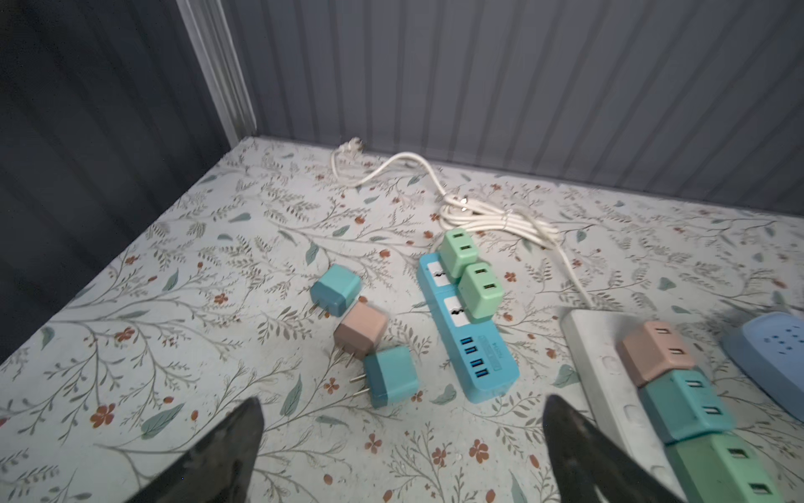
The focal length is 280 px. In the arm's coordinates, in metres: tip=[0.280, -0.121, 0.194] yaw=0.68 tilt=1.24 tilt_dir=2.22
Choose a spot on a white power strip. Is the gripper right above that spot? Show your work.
White power strip: at (593, 329)
Spot straight below the gripper: (383, 491)
Offset right in the image: about 0.217 m
Offset up in the image: about 0.122 m
Image right, in the arm's axes = (cos(yaw), sin(yaw)) = (cos(0.68), sin(0.68)) = (0.778, 0.629)
Image up, in the arm's axes = (-sin(yaw), cos(yaw)) = (-0.629, 0.778)
Move = offset right * image right + offset up * image up = 0.217 * (0.778, 0.629) + 0.122 * (-0.629, 0.778) = (0.092, 0.231) m
New position = tip + move = (0.280, -0.121) + (0.092, 0.231) = (0.372, 0.110) m
Distance to move = sqrt(0.092^2 + 0.231^2) = 0.249 m
Lined up (within 0.02 m)? 0.249 >= 0.02, so no
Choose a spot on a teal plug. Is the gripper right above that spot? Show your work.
Teal plug: at (389, 367)
Spot straight below the gripper: (383, 491)
Offset right in the image: about 0.003 m
Offset up in the image: about 0.083 m
Image right, in the arm's axes = (cos(yaw), sin(yaw)) = (cos(0.68), sin(0.68)) = (0.778, 0.629)
Image up, in the arm's axes = (-sin(yaw), cos(yaw)) = (-0.629, 0.778)
Move = offset right * image right + offset up * image up = 0.003 * (0.778, 0.629) + 0.083 * (-0.629, 0.778) = (-0.050, 0.066) m
New position = tip + move = (0.280, -0.121) + (-0.050, 0.066) = (0.230, -0.055) m
Distance to move = sqrt((-0.050)^2 + 0.066^2) = 0.083 m
Lined up (within 0.02 m)? 0.083 >= 0.02, so no
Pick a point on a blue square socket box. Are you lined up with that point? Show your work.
Blue square socket box: at (685, 409)
Spot straight below the gripper: (383, 491)
Offset right in the image: about 0.226 m
Offset up in the image: about 0.037 m
Image right, in the arm's axes = (cos(yaw), sin(yaw)) = (cos(0.68), sin(0.68)) = (0.778, 0.629)
Image up, in the arm's axes = (-sin(yaw), cos(yaw)) = (-0.629, 0.778)
Move = offset right * image right + offset up * image up = 0.226 * (0.778, 0.629) + 0.037 * (-0.629, 0.778) = (0.153, 0.171) m
New position = tip + move = (0.280, -0.121) + (0.153, 0.171) = (0.433, 0.050) m
Distance to move = sqrt(0.153^2 + 0.171^2) = 0.229 m
Lined up (within 0.02 m)? 0.229 >= 0.02, so no
